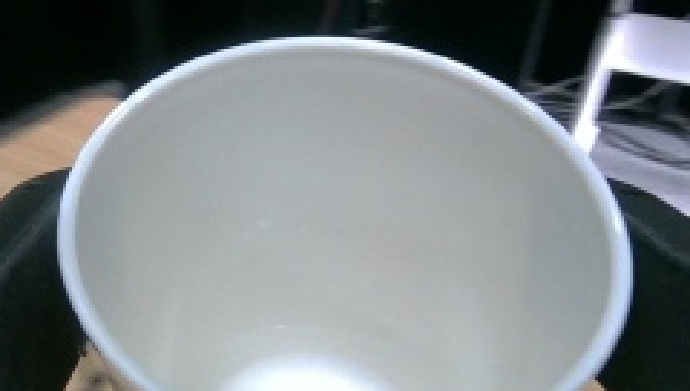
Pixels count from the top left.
the depth at the surface at [194, 12]? about 1.53 metres
If you measured straight from the surface at [67, 156] to the surface at [668, 228] with a ruler, what would you get? about 0.51 metres
What's the camera's distance to the surface at [150, 35]? about 1.40 metres
Compute the depth of the surface at [67, 156] in camera coordinates. about 0.51 metres
